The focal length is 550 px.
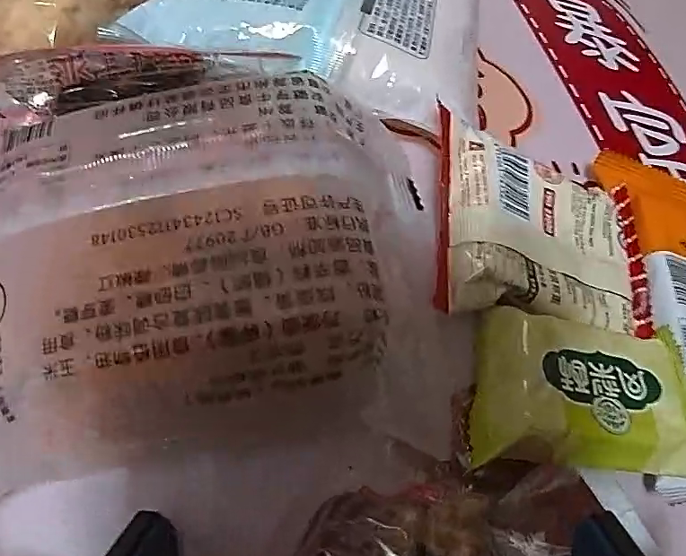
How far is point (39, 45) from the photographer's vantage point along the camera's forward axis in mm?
143

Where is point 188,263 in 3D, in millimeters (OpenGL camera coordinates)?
(-28, 3, -99)

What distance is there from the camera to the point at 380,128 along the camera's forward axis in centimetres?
14.8

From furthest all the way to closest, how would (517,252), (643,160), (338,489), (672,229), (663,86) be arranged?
(663,86)
(643,160)
(672,229)
(517,252)
(338,489)

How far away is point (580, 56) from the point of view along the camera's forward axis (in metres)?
0.244

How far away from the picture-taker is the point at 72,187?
0.340ft

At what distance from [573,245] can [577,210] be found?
0.047 feet

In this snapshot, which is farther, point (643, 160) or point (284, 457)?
point (643, 160)

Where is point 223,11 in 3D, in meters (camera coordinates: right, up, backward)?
(-0.038, 0.086, -0.159)

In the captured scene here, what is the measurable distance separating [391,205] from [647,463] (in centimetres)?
9.0

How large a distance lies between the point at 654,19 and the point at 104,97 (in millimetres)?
351

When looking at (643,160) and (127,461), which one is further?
(643,160)

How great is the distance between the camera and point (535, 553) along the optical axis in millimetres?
103

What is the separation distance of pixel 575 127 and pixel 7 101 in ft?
0.669

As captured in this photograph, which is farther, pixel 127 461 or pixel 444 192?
pixel 444 192

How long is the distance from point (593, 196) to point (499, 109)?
58 millimetres

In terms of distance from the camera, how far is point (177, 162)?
0.351ft

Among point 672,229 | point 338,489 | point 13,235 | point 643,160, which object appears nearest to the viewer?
point 13,235

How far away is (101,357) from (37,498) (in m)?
0.048

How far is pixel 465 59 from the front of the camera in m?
0.181

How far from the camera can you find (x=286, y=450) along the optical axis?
4.90 inches

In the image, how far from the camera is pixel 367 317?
10.2cm

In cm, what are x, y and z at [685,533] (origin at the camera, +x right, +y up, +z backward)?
(10.7, -7.5, -13.3)
